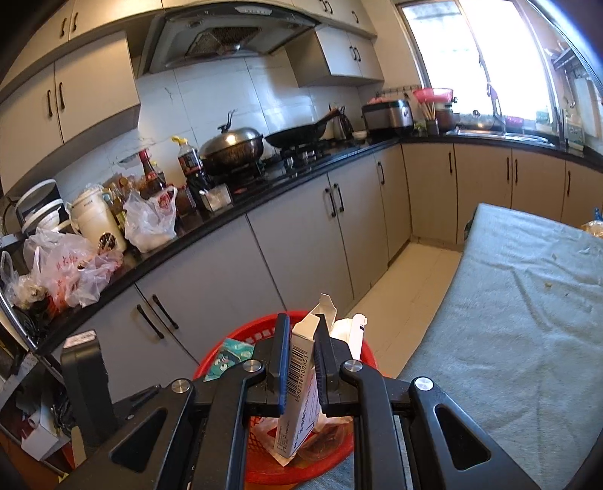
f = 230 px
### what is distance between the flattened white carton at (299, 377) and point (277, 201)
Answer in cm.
~70.8 centimeters.

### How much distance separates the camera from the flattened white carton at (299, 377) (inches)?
~3.8 inches.

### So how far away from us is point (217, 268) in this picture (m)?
~0.665 meters.

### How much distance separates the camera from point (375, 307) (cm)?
~119.7 centimeters.

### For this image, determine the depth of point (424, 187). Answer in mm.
~1285 millimeters.

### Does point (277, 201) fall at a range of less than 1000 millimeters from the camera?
Yes.

